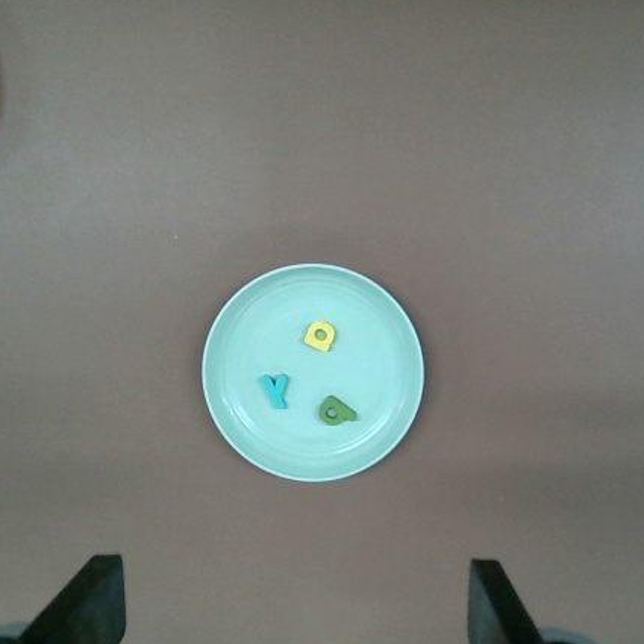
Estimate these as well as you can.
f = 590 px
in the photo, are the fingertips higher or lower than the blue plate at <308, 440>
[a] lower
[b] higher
a

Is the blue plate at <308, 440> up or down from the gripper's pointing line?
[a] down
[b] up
a

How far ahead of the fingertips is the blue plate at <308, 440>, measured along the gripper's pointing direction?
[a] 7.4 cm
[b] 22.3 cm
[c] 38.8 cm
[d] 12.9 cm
c

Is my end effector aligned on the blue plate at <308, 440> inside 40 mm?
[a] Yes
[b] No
b

